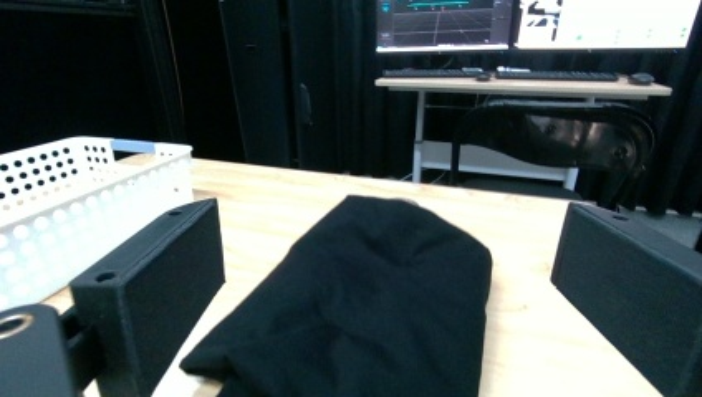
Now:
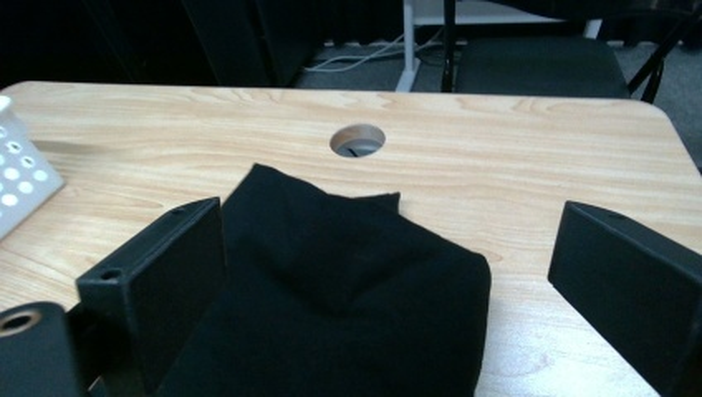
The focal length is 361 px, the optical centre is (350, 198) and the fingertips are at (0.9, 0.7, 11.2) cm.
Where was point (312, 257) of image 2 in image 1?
[391, 233]
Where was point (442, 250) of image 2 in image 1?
[464, 236]
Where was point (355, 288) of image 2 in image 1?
[415, 251]
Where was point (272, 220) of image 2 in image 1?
[367, 215]
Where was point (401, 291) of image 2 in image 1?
[442, 252]
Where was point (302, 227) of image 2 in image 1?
[385, 217]
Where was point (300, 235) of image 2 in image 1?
[384, 221]
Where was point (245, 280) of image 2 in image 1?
[350, 243]
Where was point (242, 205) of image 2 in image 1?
[346, 209]
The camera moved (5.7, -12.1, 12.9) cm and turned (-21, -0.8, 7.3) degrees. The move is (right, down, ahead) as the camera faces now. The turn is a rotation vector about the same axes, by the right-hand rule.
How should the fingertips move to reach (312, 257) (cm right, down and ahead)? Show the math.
Match in image 1: (391, 233)
Lens distortion: small
Without the rotation = (391, 233) rotated by (21, 0.8, -7.3) degrees = (393, 92)
Disparity in y = 92 − 257 = -165 px
Pixels from centre = 92 − 198 = -106 px
Depth = (focal length × move down − pixels from centre × move ahead) / disparity = (361 × (-12.1) − (-106) × 12.9) / (-165) = (-4368.1 − (-1367.4)) / (-165) = -3000.7 / (-165) = 18.2 cm
Right of the camera = (x − centre x) × depth / focal length = (312 − 350) × 18.2 / 361 = -1.9 cm
Down from the camera = (y − centre y) × depth / focal length = (257 − 198) × 18.2 / 361 = 3.0 cm
Offset = (right, down, depth) − fingertips = (-1.9, 3.0, 18.2) − (0.9, 0.7, 11.2) = (-2.8, 2.3, 7.0) cm
Between the fingers? no
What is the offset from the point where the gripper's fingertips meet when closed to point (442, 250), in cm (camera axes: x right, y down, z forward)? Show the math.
Match in image 1: (464, 236)
Lens distortion: small
Without the rotation = (464, 236) rotated by (21, 0.8, -7.3) degrees = (469, 85)
Disparity in y = 85 − 250 = -165 px
Pixels from centre = 85 − 198 = -113 px
Depth = (focal length × move down − pixels from centre × move ahead) / disparity = (361 × (-12.1) − (-113) × 12.9) / (-165) = (-4368.1 − (-1457.7)) / (-165) = -2910.4 / (-165) = 17.6 cm
Right of the camera = (x − centre x) × depth / focal length = (442 − 350) × 17.6 / 361 = 4.5 cm
Down from the camera = (y − centre y) × depth / focal length = (250 − 198) × 17.6 / 361 = 2.5 cm
Offset = (right, down, depth) − fingertips = (4.5, 2.5, 17.6) − (0.9, 0.7, 11.2) = (3.6, 1.8, 6.4) cm
Between the fingers? no
